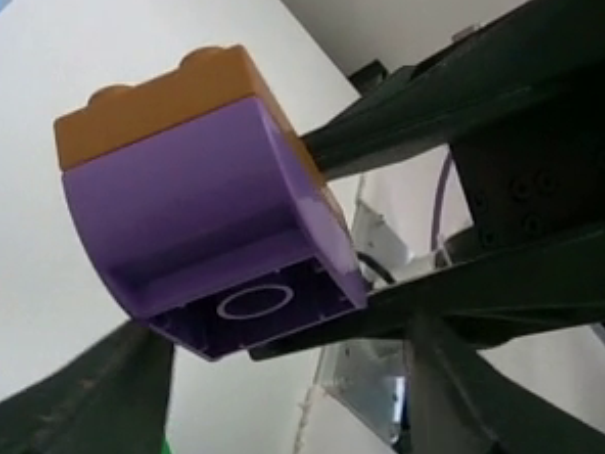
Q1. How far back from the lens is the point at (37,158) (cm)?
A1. 45.8 centimetres

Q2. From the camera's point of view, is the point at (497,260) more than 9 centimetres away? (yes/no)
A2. Yes

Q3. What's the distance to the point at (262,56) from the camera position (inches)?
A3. 27.1 inches

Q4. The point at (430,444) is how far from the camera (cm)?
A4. 11.2 centimetres

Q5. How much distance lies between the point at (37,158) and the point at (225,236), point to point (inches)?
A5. 14.5 inches

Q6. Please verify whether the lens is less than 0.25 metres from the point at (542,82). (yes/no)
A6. Yes

